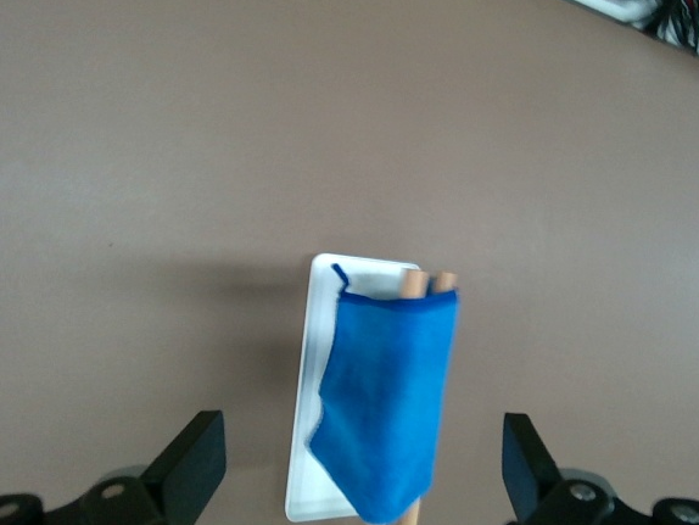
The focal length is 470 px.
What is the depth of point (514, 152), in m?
0.504
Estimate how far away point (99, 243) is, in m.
0.354
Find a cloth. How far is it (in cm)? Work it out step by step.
Location: (374, 440)
Edge pixels: (361, 518), (394, 300)
Size in pixels = √((394 − 361)² + (518 − 300)²) = 220 px
Physical size ≈ 15.2 cm
Depth = focal length × physical size / size in pixels = 470 × 15.2 / 220 = 32.5 cm
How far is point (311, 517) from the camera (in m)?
0.427
